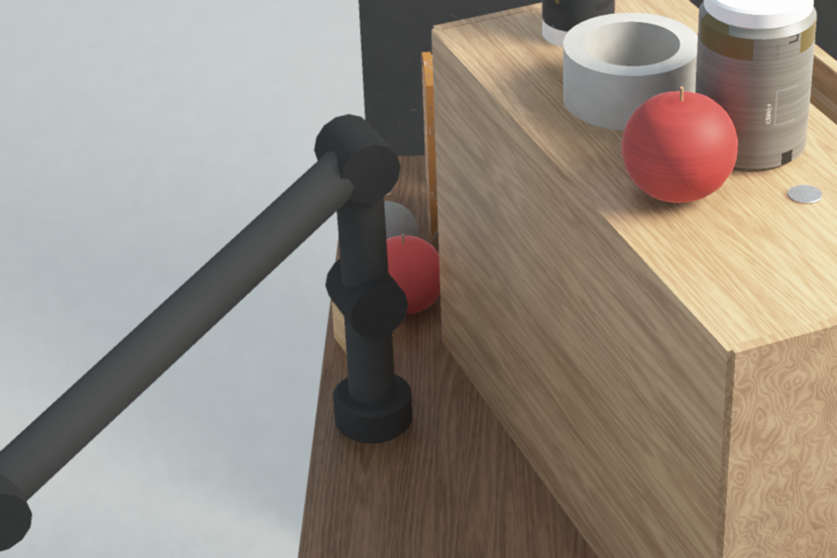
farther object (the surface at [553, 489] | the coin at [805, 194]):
the surface at [553, 489]
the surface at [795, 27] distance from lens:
1.49 metres
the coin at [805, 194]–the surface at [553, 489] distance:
0.37 metres
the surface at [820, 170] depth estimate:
1.55 metres
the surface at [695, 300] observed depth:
1.41 metres
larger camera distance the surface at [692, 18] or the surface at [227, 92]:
the surface at [227, 92]
